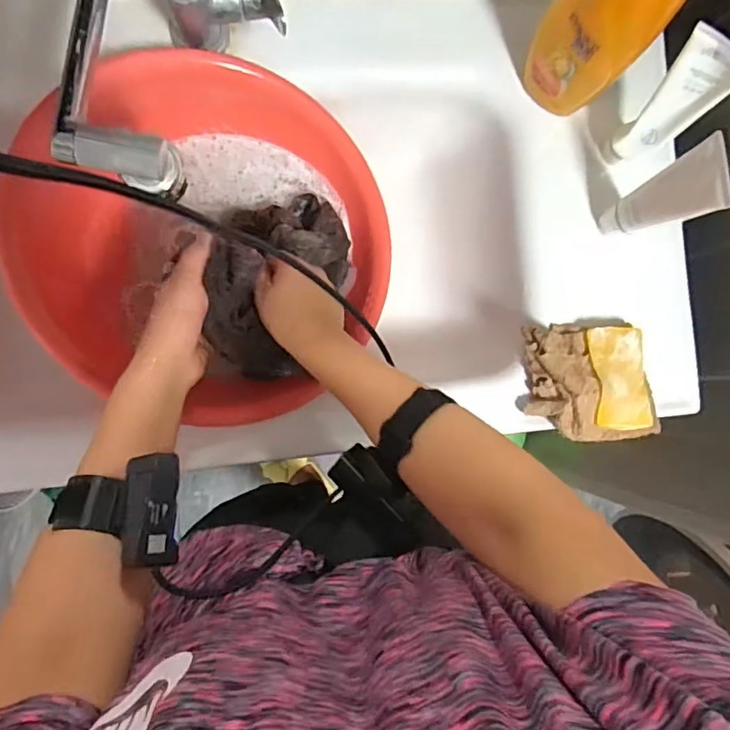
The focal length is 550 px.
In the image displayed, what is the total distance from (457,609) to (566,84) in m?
0.496

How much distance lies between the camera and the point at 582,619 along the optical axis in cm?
25.7

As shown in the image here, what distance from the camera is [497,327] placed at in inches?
25.21

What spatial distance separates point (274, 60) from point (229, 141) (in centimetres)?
9.8

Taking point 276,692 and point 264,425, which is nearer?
point 276,692

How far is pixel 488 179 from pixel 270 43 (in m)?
0.272

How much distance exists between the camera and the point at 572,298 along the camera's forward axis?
1.967 feet

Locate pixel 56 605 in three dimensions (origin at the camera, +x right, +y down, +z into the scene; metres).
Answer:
(-0.178, 0.139, 0.312)

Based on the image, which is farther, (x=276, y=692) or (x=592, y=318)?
(x=592, y=318)

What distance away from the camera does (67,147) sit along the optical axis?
0.361m

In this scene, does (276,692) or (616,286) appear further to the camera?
(616,286)

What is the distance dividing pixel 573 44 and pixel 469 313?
0.285 m

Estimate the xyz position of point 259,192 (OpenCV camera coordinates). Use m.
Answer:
(-0.120, -0.196, 0.626)

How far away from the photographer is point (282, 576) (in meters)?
0.399

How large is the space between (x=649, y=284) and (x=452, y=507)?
0.380 meters

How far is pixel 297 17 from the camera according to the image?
56.3 cm

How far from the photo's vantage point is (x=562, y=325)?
1.947ft

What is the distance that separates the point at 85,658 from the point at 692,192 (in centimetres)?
56.6

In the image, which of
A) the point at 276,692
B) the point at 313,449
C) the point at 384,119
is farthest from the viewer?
the point at 384,119

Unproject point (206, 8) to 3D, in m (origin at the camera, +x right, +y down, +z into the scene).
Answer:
(-0.140, -0.313, 0.483)

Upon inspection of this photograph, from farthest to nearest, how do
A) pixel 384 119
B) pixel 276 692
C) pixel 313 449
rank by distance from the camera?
1. pixel 384 119
2. pixel 313 449
3. pixel 276 692

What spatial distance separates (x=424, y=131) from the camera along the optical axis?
0.626 m

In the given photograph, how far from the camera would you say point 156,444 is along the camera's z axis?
1.308ft
